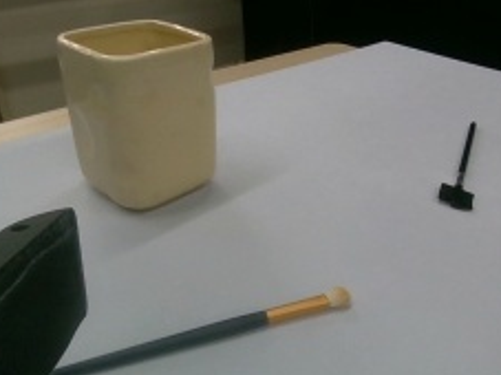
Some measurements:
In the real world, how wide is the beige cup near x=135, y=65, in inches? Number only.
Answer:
3.7
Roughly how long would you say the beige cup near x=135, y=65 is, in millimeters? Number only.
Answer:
135
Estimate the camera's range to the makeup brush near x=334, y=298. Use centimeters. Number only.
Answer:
25.8
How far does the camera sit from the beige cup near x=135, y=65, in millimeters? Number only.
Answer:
276
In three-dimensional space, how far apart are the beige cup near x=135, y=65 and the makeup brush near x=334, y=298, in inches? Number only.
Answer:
6.8
